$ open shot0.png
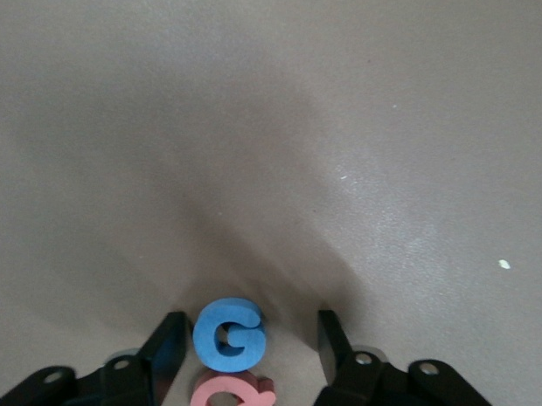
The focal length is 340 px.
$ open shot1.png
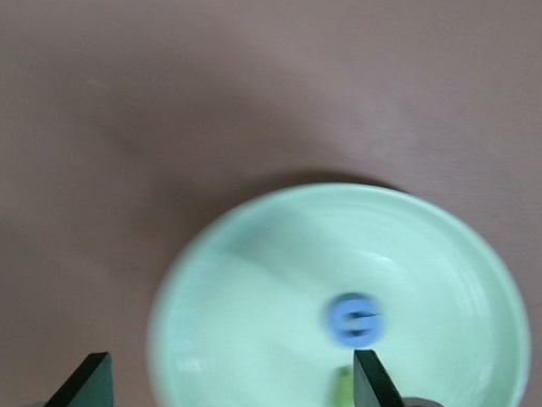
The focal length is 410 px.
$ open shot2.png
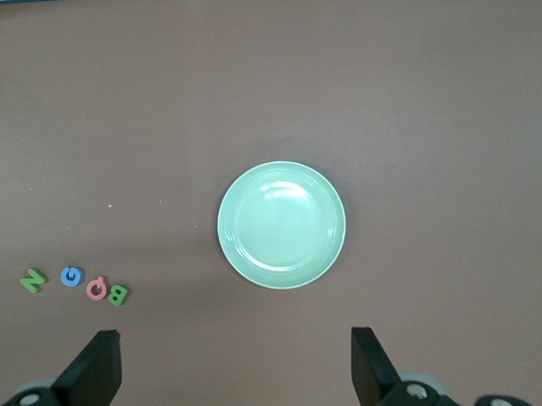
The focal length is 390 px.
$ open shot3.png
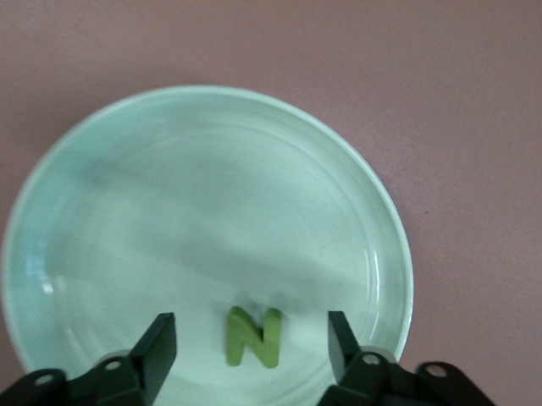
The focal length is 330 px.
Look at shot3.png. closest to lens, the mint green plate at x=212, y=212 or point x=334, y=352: point x=334, y=352
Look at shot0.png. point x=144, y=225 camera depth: 0.146 metres
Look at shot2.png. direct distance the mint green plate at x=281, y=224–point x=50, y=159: 0.389 metres
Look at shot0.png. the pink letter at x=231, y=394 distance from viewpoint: 0.154 metres
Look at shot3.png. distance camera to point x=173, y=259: 0.175 metres
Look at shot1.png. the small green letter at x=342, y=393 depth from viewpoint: 0.238 metres
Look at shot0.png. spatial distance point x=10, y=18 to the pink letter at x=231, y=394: 0.184 metres
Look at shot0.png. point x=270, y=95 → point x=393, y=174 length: 0.061 metres
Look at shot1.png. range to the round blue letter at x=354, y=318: 0.231 metres
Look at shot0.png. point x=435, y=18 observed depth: 0.133 metres
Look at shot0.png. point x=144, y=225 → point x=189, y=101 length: 0.056 metres
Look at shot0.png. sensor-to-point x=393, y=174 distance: 0.141 metres
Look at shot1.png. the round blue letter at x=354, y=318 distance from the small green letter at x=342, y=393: 0.047 metres
